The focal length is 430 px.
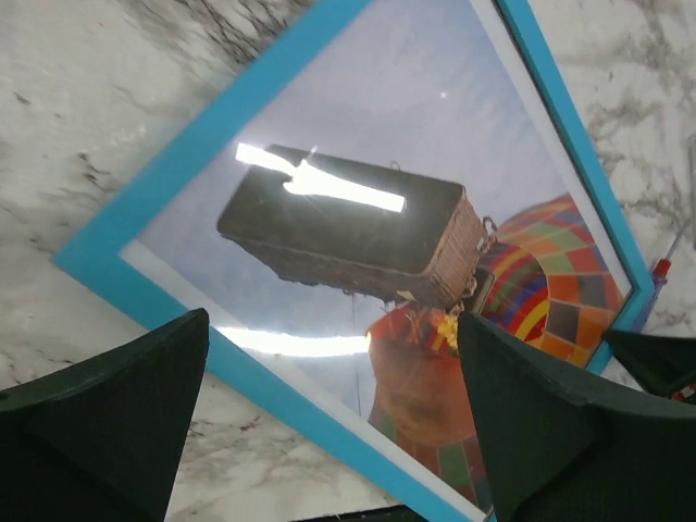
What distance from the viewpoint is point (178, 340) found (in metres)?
0.121

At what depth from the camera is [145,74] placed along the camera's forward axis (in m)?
0.217

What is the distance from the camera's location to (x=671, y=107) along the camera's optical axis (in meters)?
0.460

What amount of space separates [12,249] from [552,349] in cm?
42.3

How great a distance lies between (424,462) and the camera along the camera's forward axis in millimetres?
348

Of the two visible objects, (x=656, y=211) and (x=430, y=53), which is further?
(x=656, y=211)

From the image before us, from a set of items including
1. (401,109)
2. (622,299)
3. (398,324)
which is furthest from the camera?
(622,299)

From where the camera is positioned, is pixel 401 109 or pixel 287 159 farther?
pixel 401 109

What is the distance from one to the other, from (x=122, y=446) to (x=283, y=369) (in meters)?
0.183

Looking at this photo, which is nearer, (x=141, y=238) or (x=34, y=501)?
(x=34, y=501)

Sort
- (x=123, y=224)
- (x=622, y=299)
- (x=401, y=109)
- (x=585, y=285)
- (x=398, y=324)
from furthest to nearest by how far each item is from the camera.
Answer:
(x=622, y=299) → (x=585, y=285) → (x=398, y=324) → (x=401, y=109) → (x=123, y=224)

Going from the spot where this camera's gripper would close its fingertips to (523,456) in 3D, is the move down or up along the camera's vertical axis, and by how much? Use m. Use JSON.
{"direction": "down", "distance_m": 0.022}

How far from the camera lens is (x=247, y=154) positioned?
0.786ft

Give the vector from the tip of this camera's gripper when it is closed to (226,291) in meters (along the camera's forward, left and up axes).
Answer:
(0.098, 0.066, 0.004)

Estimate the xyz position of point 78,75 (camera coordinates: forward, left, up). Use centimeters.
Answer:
(20.4, 13.2, 9.2)

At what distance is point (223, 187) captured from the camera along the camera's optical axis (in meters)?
0.236

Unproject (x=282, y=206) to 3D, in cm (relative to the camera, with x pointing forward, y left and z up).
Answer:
(25.5, 4.1, 3.6)

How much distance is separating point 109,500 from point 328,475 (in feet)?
0.848

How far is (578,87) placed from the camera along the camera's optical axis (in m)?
0.381

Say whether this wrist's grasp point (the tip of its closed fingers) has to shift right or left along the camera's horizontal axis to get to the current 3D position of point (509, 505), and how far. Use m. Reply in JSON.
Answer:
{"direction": "right", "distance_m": 0.044}

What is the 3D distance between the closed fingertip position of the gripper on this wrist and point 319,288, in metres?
0.128

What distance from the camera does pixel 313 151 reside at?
259mm

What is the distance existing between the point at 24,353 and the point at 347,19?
25.4 centimetres

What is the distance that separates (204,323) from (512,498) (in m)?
0.105

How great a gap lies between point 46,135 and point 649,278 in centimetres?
54.4

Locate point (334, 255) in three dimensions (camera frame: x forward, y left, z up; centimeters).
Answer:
(27.8, 1.1, 0.7)

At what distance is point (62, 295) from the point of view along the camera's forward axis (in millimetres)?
216
